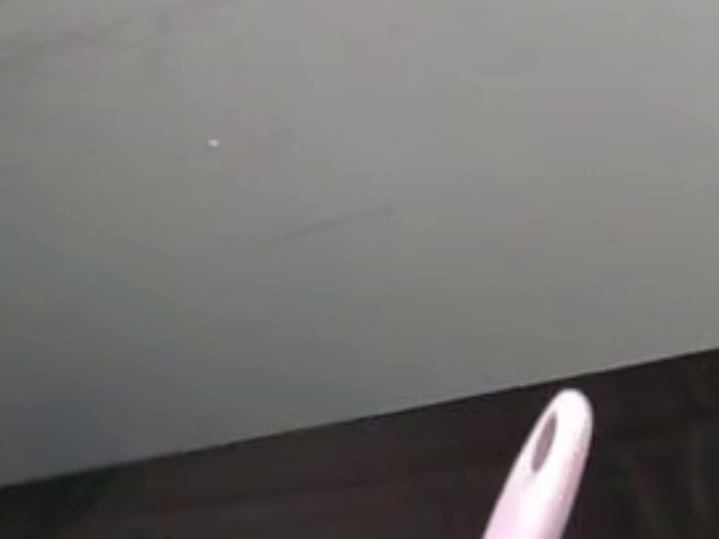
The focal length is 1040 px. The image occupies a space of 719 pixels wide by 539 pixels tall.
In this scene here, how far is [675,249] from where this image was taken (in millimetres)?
766

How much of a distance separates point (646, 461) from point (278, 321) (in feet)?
1.577

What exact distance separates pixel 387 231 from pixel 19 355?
0.354 metres

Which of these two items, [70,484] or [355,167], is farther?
[355,167]

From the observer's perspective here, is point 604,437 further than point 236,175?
No

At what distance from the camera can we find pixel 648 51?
68.4 cm

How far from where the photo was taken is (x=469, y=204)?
0.766 m

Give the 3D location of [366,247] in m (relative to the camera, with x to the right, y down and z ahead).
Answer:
(0.005, -0.018, 0.799)

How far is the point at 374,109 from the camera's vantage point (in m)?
0.733

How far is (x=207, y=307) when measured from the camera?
0.852 metres

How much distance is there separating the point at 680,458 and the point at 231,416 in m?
0.569

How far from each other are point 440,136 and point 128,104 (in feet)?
0.752

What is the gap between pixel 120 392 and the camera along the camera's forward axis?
3.005ft

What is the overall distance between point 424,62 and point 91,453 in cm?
49.6

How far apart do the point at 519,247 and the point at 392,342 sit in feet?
0.447

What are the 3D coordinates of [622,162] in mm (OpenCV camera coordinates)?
(185, -76, 731)

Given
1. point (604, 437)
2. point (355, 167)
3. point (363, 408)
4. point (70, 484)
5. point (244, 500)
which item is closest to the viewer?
point (604, 437)

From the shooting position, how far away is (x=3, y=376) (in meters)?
0.926

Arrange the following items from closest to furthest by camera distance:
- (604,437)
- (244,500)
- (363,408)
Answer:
(604,437) < (244,500) < (363,408)

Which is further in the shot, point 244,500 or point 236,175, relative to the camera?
point 236,175

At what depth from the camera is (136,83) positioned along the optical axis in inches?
29.42

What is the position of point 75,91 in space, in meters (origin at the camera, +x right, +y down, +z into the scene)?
(-0.209, -0.132, 0.757)

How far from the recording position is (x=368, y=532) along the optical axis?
0.425 m
